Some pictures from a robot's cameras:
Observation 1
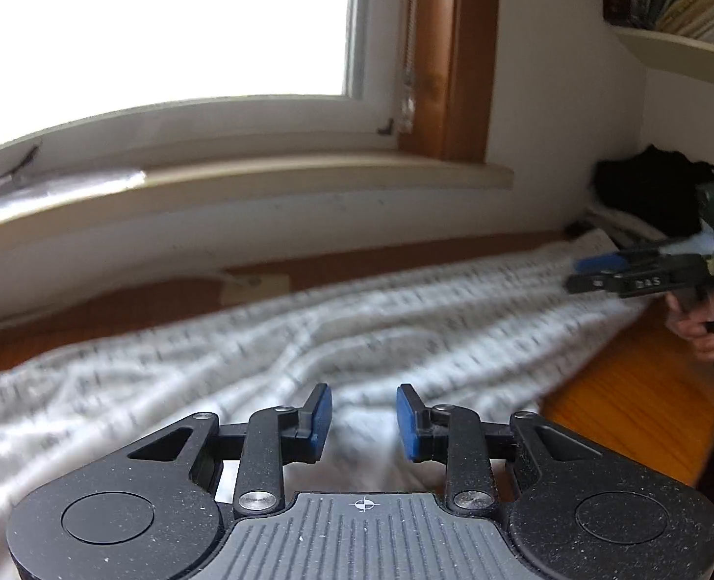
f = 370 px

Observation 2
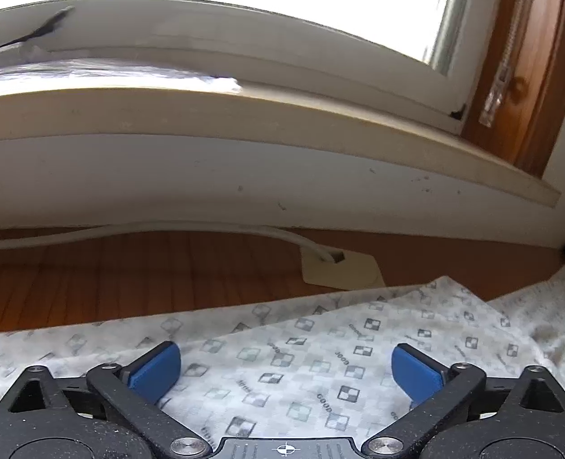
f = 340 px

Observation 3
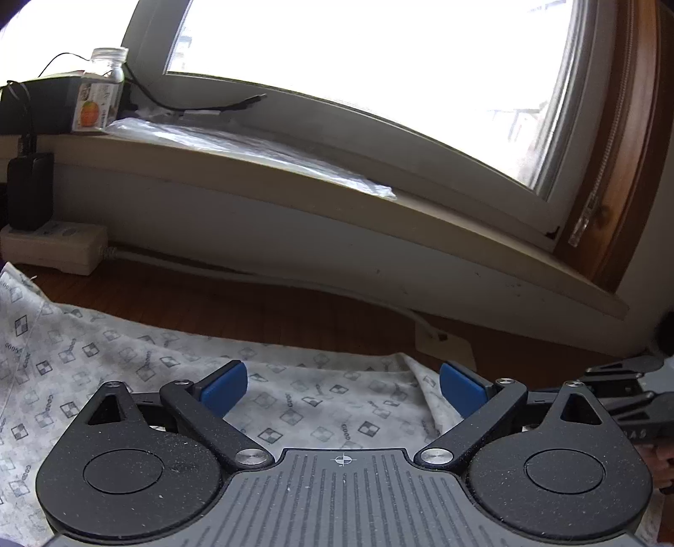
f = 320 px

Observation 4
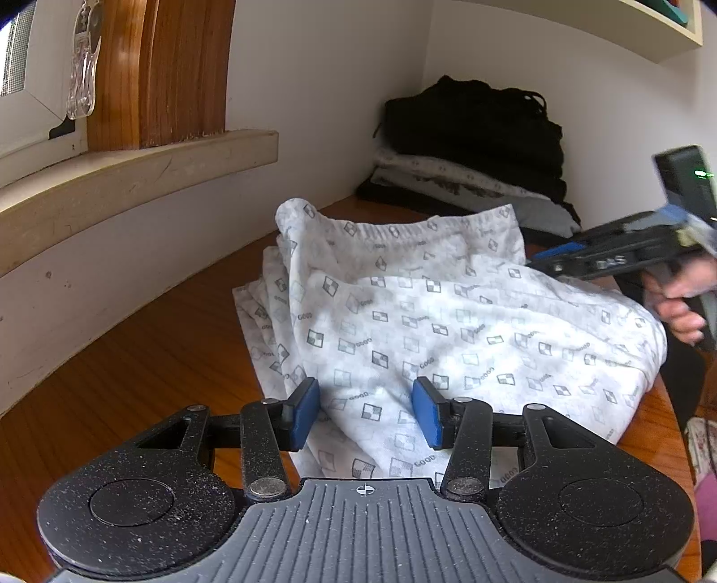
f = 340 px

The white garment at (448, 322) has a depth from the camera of 196 mm.
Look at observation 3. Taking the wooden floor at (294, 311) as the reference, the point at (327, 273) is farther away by 41 mm.
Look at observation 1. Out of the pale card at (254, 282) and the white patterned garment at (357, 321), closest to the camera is the white patterned garment.
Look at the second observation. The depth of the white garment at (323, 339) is 166 mm.
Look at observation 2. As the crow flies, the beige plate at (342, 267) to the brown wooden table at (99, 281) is 170 mm.
